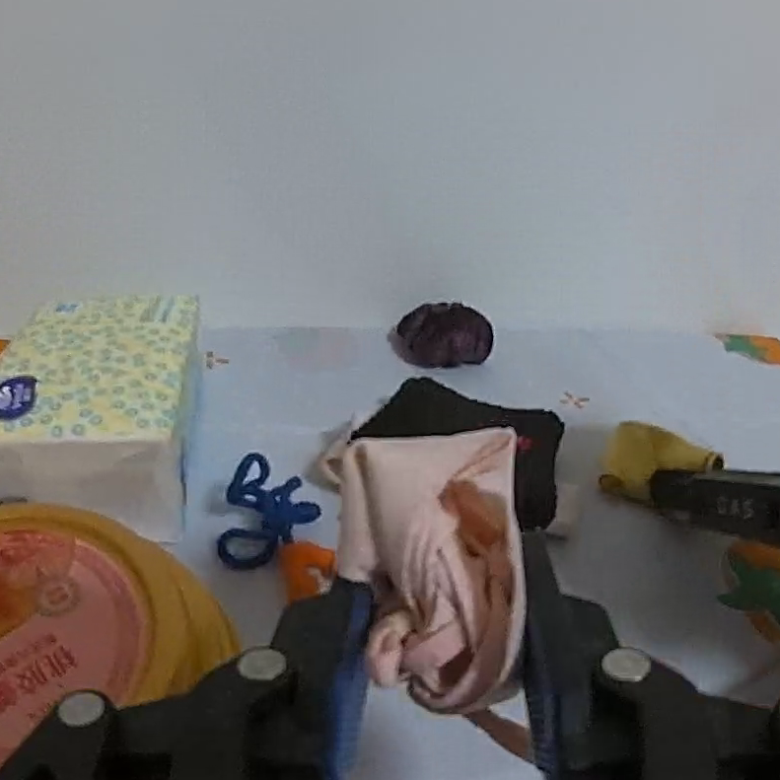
With the pink cloth at (432, 554) as reference, answer right or left: where is the tissue box at (87, 405) in the image? Left
Does sliding the tissue box at (87, 405) across to the round yellow tin at (18, 643) bring it closer to the camera or take it farther from the camera? Closer
Regarding the picture, is the round yellow tin at (18, 643) down or up from the tissue box at (87, 405)? Down
In this gripper camera view, is the pink cloth at (432, 554) too wide to fit between fingers that open to 0.015 m? Yes
Moving the round yellow tin at (18, 643) horizontally to reach the pink cloth at (432, 554): right or left? Right
